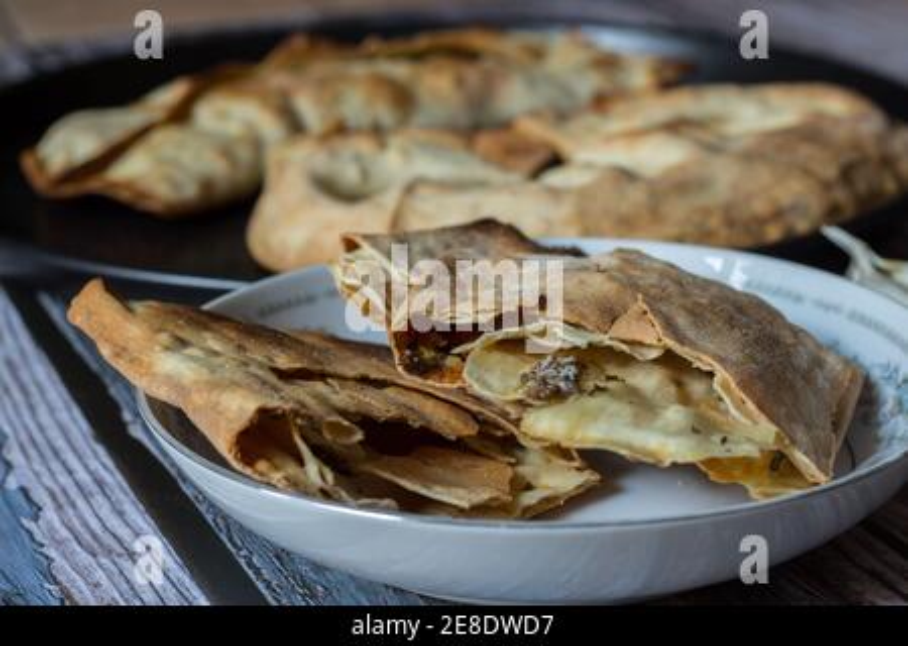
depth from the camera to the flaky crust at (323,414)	0.545 m
